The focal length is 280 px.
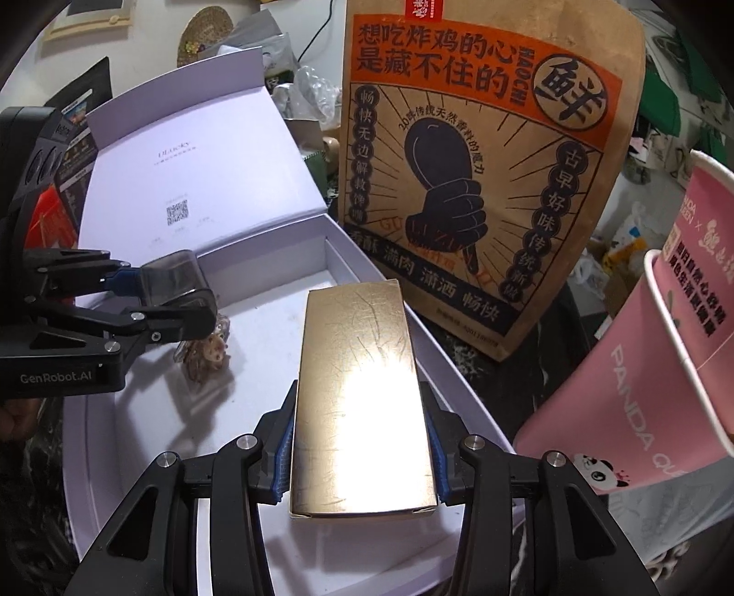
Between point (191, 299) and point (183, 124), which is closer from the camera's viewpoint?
point (191, 299)

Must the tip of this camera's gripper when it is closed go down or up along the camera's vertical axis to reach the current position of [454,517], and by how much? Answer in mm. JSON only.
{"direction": "down", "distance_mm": 75}

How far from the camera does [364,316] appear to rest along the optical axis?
11.7cm

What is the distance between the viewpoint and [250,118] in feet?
0.715

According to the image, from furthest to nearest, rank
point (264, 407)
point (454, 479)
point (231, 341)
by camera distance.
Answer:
point (231, 341) > point (264, 407) > point (454, 479)

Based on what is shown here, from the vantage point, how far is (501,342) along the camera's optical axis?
17.1 centimetres

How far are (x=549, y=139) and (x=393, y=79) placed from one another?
8.5 cm

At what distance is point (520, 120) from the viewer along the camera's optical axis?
8.8cm

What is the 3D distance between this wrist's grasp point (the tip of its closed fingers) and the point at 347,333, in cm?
3.4

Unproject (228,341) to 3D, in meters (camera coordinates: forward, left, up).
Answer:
(0.191, 0.098, -0.021)

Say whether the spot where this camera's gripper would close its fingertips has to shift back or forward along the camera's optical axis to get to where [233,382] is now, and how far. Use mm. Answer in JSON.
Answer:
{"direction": "forward", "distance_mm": 43}

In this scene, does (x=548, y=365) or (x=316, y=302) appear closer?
(x=316, y=302)

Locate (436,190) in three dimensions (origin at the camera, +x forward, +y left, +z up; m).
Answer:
(0.142, -0.041, 0.068)

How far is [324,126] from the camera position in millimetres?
308

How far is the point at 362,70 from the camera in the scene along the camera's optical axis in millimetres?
115

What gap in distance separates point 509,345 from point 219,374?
0.198m

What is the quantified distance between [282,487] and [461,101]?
16.9 cm

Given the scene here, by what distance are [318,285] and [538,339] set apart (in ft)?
0.611

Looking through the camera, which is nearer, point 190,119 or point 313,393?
point 313,393

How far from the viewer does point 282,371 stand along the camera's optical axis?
179mm

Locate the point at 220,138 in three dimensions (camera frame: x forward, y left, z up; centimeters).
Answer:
(20.4, 13.3, 16.4)

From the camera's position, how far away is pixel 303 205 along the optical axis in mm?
197

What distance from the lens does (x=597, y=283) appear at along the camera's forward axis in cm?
123.9

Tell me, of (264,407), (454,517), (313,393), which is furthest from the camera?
(264,407)

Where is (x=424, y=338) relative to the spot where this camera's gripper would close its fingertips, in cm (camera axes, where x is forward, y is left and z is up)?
(0.5, -2.9, 2.4)

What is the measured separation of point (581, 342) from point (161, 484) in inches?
11.29

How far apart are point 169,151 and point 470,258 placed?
279 millimetres
